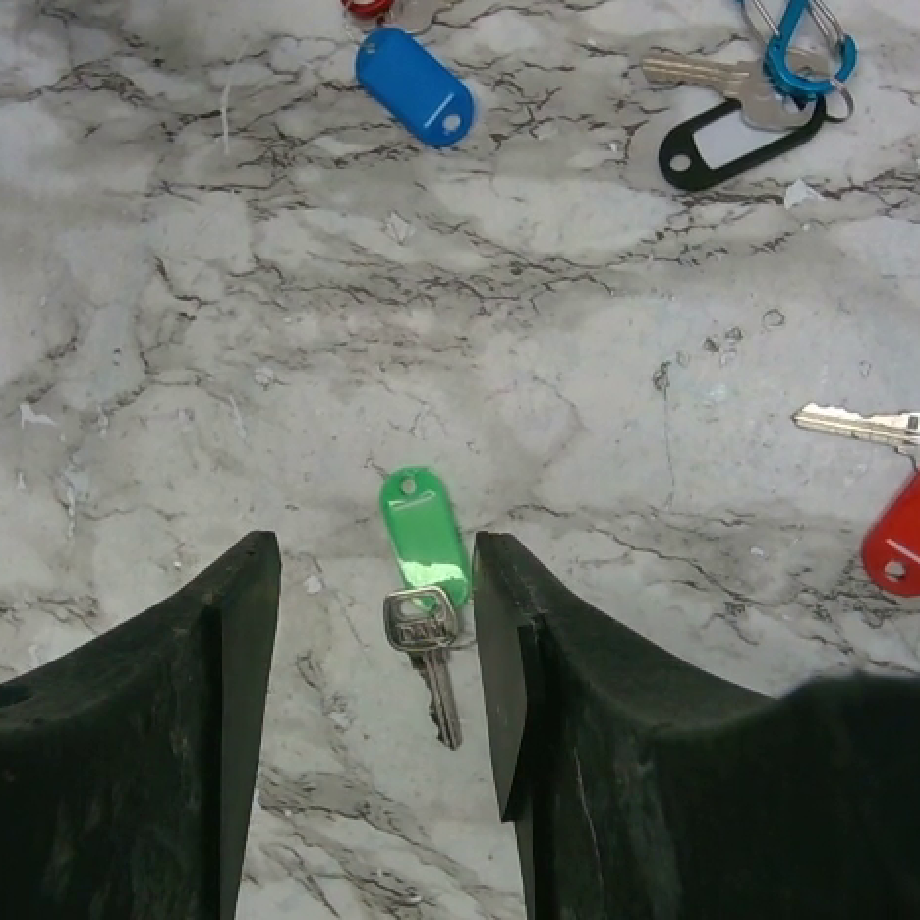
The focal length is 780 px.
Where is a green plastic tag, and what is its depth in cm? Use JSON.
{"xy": [427, 541], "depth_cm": 25.0}
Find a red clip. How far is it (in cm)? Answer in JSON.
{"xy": [378, 6], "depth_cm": 25.6}
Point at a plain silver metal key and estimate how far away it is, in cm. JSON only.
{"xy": [421, 620], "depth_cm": 25.0}
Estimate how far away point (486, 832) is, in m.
0.245
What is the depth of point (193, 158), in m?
0.280
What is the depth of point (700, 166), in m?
0.232
